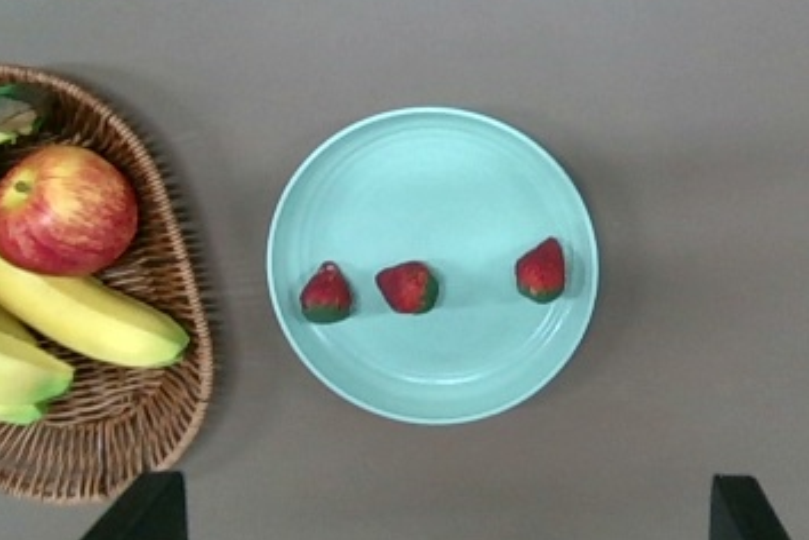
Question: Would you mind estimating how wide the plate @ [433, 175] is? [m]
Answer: 0.199

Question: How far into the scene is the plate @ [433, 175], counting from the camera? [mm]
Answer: 536

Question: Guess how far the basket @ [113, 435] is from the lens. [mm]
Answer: 570

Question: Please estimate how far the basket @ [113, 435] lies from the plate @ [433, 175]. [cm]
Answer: 27.2

